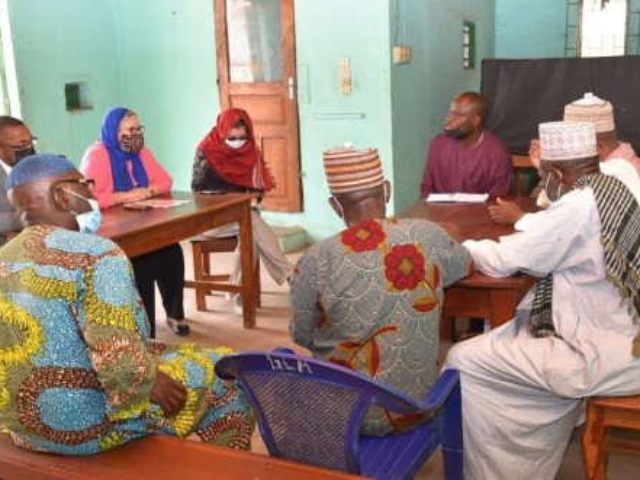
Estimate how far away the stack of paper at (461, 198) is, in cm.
428.9
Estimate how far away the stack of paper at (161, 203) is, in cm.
438.3
